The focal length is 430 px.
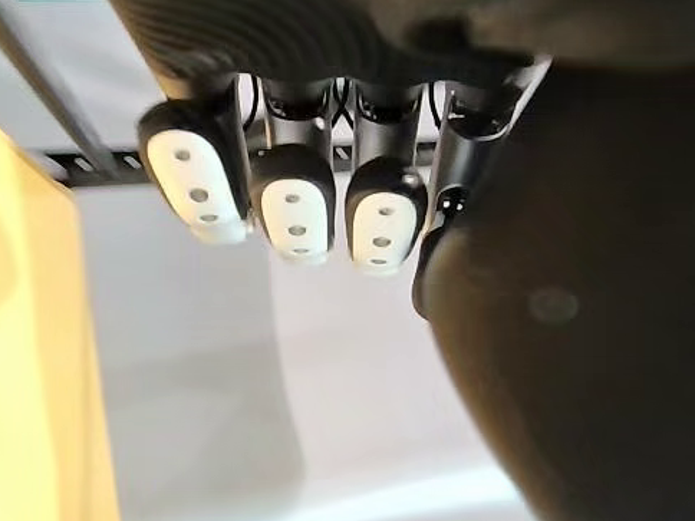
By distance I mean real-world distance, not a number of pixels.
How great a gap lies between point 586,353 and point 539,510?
0.024 metres

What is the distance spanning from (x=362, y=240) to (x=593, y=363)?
0.179 ft

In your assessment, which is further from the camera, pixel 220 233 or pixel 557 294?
pixel 220 233

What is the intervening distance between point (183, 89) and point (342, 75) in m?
0.025

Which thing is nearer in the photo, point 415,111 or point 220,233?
point 415,111

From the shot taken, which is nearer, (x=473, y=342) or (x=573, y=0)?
(x=573, y=0)

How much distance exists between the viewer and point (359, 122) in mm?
90

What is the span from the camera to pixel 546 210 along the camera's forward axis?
6.8 centimetres

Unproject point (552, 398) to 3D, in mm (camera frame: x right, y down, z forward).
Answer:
(30, 20, 62)

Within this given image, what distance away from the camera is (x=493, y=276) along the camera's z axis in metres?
0.073

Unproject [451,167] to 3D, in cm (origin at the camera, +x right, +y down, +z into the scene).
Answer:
(2.1, -1.9, 9.0)

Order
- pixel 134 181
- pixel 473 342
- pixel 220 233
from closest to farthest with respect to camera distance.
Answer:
1. pixel 473 342
2. pixel 220 233
3. pixel 134 181

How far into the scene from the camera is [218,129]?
0.077 meters

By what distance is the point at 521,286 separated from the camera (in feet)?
0.227

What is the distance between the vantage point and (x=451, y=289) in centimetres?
8.1

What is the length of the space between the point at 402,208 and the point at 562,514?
0.193 ft

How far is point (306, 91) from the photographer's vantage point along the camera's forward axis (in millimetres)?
79

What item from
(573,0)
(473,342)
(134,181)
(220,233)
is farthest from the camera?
(134,181)

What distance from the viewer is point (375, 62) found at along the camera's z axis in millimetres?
66

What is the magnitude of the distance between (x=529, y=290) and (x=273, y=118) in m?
0.058

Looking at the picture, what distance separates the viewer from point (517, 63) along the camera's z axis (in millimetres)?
65

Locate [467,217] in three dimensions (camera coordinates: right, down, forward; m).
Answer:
(0.023, -0.008, 0.082)

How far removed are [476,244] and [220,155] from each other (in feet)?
0.163
